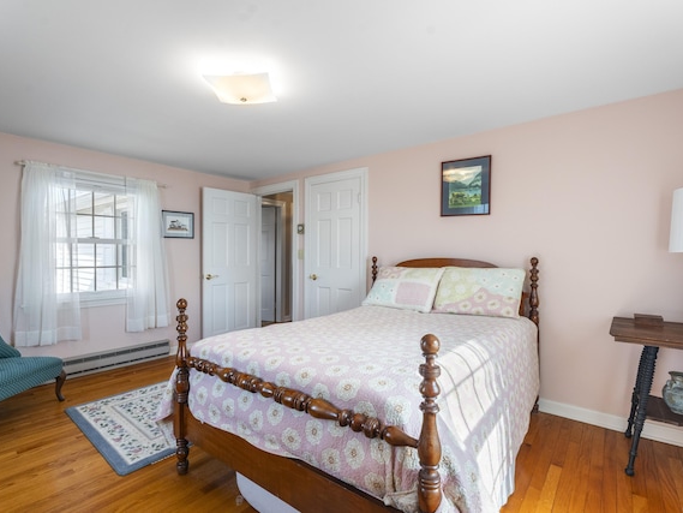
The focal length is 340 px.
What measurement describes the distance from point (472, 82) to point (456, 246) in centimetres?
141

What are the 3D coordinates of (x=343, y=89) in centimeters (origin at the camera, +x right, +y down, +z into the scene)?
(2, -107, 220)

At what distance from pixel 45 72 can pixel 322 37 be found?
1.65 meters

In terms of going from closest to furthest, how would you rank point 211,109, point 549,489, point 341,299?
1. point 549,489
2. point 211,109
3. point 341,299

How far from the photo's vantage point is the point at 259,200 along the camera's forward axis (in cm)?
486

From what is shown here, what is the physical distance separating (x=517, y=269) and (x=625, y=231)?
2.31ft

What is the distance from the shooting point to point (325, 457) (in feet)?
4.11

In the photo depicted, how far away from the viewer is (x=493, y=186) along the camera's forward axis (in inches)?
114

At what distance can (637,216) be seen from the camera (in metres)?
2.30

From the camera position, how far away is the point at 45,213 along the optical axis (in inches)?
123

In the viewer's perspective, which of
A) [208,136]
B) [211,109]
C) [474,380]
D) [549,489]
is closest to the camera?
[474,380]

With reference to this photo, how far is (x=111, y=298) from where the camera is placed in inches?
143

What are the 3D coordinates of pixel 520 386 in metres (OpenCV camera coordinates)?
(1.05, 0.76, 2.01)

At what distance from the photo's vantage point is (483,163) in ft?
9.60

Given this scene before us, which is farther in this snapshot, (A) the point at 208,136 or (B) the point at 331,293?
(B) the point at 331,293

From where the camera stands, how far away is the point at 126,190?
12.0 feet

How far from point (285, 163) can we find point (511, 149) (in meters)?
2.39

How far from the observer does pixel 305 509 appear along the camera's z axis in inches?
51.9

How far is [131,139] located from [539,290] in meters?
3.76

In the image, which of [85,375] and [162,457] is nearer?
[162,457]

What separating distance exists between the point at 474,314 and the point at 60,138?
3897mm

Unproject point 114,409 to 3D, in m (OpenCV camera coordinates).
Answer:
(-1.75, 1.18, 2.64)

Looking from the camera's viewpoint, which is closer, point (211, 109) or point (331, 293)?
point (211, 109)
